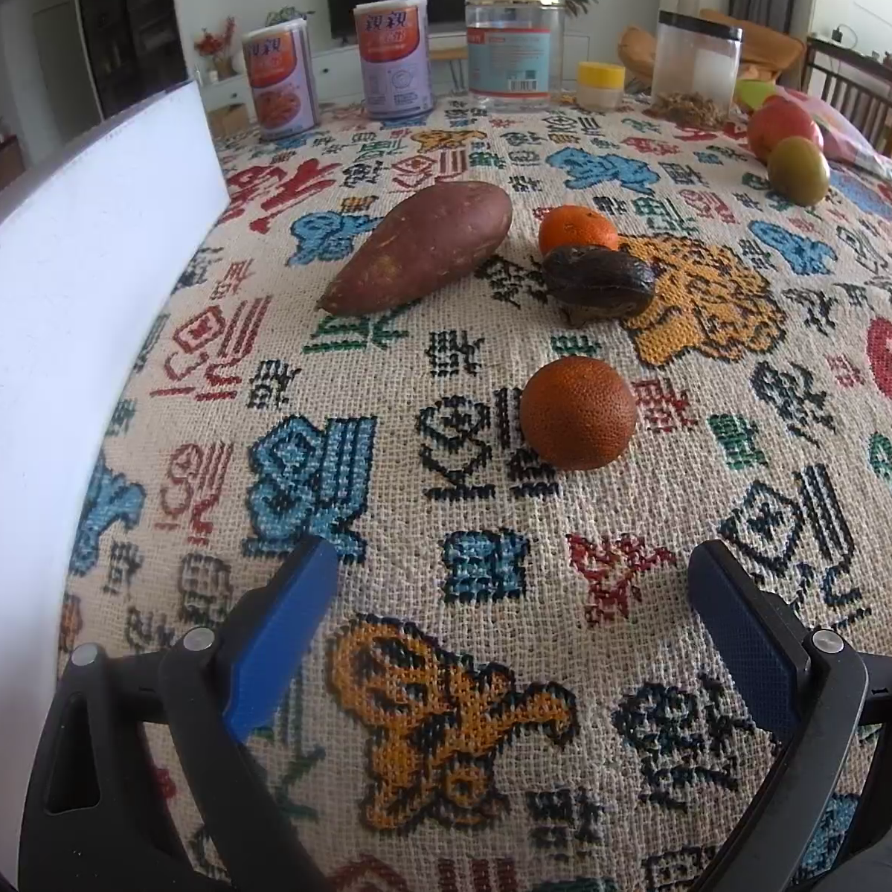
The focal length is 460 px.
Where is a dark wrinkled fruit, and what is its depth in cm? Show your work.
Pixel: (596, 282)
Endpoints: (545, 285), (654, 285)
Span in the image = 654 - 545 = 109 px
Actual span ~ 3.8 cm
Depth = focal length * actual span / span in the image = 460 * 3.8 / 109 = 16.0 cm
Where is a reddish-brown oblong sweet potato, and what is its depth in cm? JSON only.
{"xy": [447, 228], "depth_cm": 16.0}
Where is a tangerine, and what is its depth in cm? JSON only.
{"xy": [571, 225], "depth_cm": 17.3}
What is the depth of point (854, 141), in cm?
32.6
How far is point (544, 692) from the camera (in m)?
0.09
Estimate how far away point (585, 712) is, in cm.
9.0
